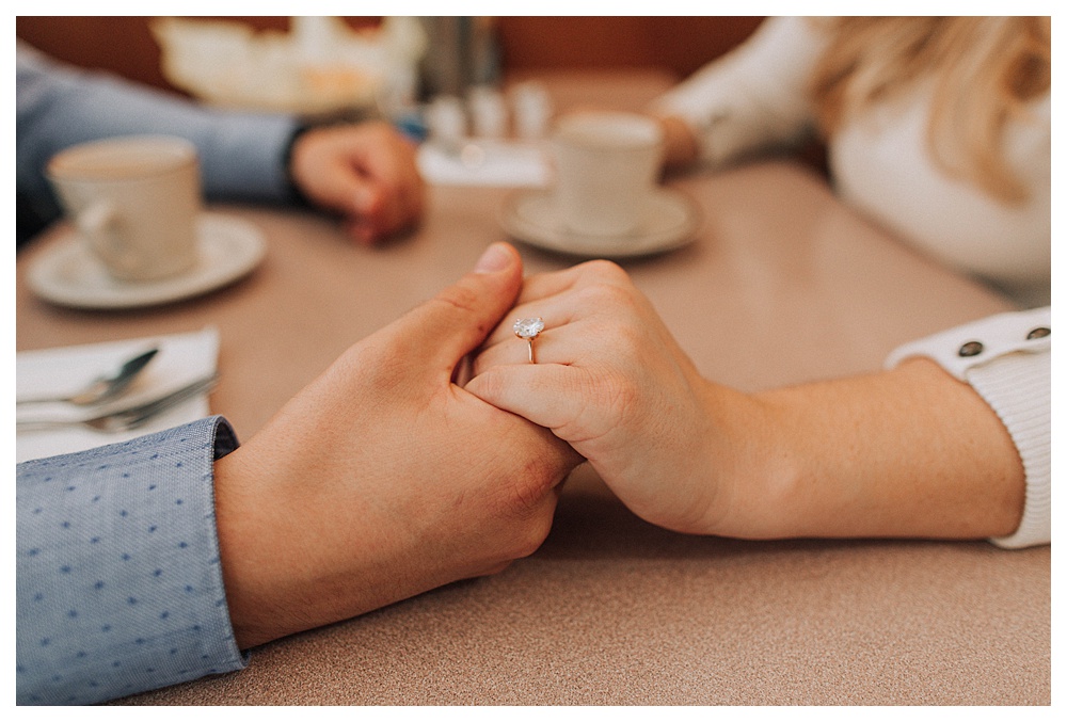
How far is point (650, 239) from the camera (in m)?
0.738
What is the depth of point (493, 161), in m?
1.043
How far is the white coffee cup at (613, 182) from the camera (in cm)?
70.8
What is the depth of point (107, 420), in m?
0.446
